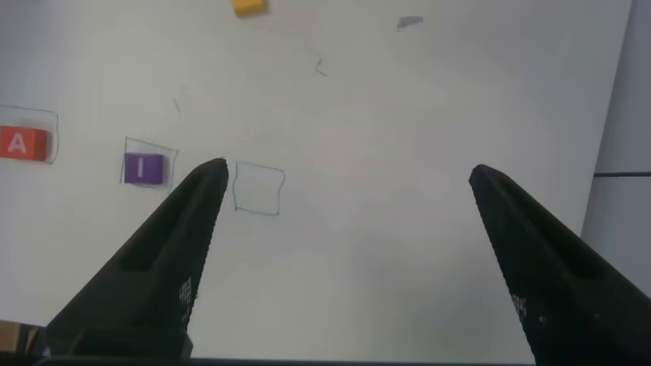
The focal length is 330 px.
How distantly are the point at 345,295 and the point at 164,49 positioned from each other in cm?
31.0

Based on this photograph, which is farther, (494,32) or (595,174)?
(595,174)

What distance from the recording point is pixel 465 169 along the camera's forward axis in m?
0.35

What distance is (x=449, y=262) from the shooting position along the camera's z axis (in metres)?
0.36

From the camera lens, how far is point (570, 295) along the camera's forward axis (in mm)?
72

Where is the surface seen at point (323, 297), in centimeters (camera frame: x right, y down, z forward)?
(0.1, 11.7, 35.0)

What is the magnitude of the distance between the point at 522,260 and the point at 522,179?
317mm

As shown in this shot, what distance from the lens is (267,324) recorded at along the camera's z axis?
347 mm

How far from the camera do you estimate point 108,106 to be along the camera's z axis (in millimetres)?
321

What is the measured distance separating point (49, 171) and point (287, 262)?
251mm

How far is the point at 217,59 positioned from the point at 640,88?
442mm

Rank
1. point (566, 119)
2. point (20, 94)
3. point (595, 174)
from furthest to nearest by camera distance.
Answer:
1. point (595, 174)
2. point (566, 119)
3. point (20, 94)

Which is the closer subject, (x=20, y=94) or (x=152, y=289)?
(x=152, y=289)

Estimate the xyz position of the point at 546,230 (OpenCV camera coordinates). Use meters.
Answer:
(0.059, 0.012, 0.087)

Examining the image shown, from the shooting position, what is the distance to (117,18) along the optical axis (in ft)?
1.04

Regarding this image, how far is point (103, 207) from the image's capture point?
32.6 centimetres

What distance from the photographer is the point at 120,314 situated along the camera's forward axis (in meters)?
0.06

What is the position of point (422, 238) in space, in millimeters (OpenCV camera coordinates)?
(107, 56, 355)

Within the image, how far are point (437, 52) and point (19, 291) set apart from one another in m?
0.49

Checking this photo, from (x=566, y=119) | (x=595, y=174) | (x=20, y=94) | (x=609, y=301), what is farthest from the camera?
(x=595, y=174)

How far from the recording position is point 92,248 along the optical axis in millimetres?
327

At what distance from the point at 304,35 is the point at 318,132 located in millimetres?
100

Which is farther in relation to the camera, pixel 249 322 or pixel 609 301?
pixel 249 322
